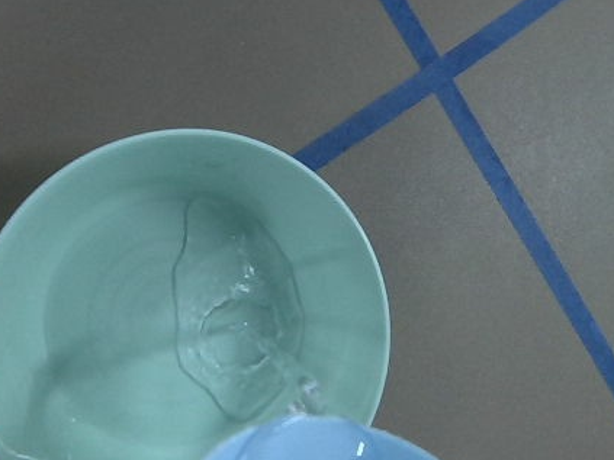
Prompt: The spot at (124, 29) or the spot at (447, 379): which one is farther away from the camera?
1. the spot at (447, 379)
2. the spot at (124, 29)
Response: 1. the spot at (447, 379)

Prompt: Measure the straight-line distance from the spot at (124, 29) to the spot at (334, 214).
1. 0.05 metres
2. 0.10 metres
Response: 2. 0.10 metres

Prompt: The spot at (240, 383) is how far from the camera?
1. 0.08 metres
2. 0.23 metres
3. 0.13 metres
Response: 2. 0.23 metres

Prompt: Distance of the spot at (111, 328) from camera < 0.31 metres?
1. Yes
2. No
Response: 1. Yes

